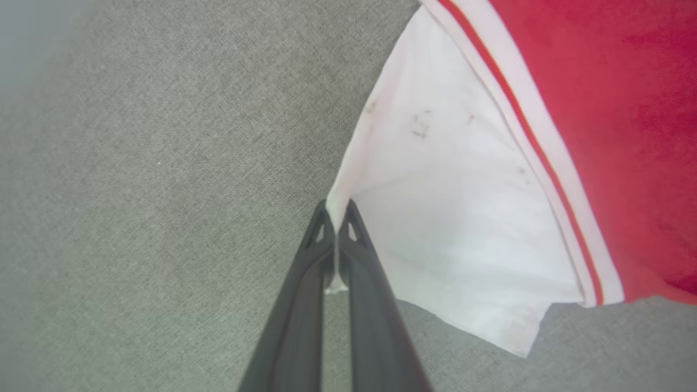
depth of the surface at (476, 358)
Answer:
roughly 12.9 centimetres
Quick check: how far is the surface at (192, 210) from the surface at (422, 262)?
Answer:
roughly 11.6 centimetres
The surface at (415, 330): more than 18 centimetres from the lens or not?
Answer:
no
Length of the straight line joining the surface at (476, 358) and the surface at (139, 104)?
Answer:
roughly 21.3 centimetres
What's the distance between the surface at (230, 208) and the surface at (615, 209)?
Answer:
roughly 18.1 centimetres
Depth estimate for the surface at (615, 209), please.
Answer:
roughly 11.6 centimetres
what depth is the surface at (230, 208) at
Answer:
roughly 13.0 centimetres
Camera-to-surface at (422, 262) range?
Answer:
roughly 12.6 centimetres
